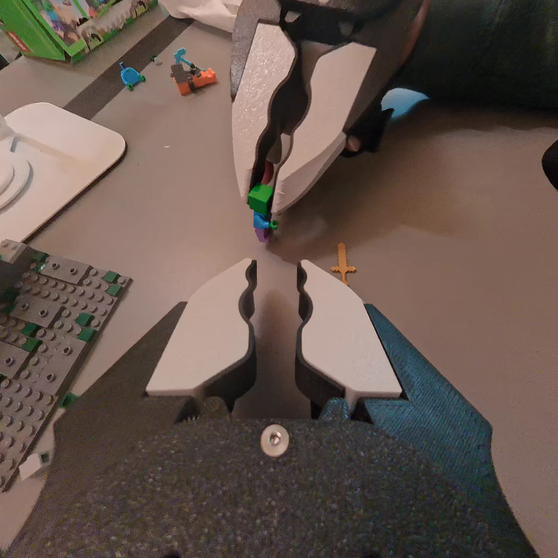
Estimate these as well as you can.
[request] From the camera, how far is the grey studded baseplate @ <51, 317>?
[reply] Around 157 mm.
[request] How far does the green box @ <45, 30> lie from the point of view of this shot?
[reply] Around 271 mm.
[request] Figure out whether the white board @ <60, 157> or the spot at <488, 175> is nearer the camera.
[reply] The spot at <488, 175>.
